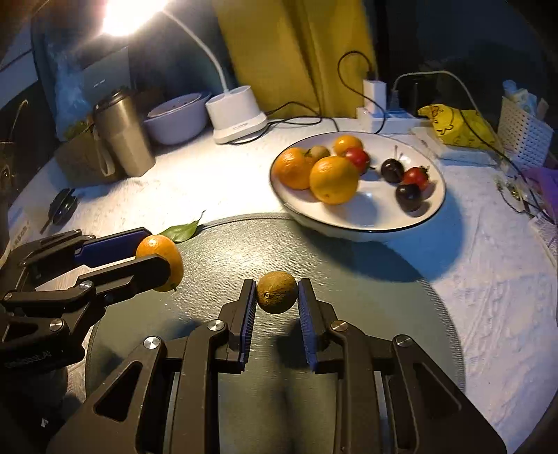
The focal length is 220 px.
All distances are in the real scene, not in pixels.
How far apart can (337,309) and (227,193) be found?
7.00 inches

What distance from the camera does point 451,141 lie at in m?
0.21

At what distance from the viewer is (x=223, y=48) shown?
0.971ft

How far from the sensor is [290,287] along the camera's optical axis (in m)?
0.11

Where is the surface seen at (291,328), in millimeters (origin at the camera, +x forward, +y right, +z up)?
(132, 10, -67)

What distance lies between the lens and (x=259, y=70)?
32.1 cm

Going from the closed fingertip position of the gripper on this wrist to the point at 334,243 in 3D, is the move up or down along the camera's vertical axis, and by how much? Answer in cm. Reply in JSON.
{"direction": "up", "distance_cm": 2.4}

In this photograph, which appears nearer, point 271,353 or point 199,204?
point 271,353

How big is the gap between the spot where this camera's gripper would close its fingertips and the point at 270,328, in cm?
3.2

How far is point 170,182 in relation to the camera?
0.29 m

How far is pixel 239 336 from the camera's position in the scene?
0.07 meters

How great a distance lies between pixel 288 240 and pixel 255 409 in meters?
0.13

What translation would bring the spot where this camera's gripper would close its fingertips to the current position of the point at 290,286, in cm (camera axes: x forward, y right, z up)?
(-1.7, 0.6, 0.5)

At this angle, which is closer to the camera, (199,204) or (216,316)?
(216,316)

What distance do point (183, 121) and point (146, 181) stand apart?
13.4 cm

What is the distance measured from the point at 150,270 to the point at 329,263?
0.12 meters

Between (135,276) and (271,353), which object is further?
(271,353)

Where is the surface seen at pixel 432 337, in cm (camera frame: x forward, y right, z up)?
(10.3, 10.6, -7.4)

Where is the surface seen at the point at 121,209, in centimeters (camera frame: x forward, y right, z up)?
(27.2, -24.2, 2.9)

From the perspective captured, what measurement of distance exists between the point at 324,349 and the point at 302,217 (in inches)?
4.07

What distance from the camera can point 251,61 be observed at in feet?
1.01

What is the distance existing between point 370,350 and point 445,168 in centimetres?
27.6

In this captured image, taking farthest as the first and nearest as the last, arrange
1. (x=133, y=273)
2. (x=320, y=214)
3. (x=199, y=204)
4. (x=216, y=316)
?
1. (x=199, y=204)
2. (x=320, y=214)
3. (x=216, y=316)
4. (x=133, y=273)

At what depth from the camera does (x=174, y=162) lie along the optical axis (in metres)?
0.34

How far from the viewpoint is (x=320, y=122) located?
35.8 centimetres

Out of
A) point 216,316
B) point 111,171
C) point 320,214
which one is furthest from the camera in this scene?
point 111,171

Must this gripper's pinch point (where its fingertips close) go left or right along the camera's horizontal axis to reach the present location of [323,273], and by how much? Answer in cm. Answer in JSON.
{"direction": "right", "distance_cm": 3.4}
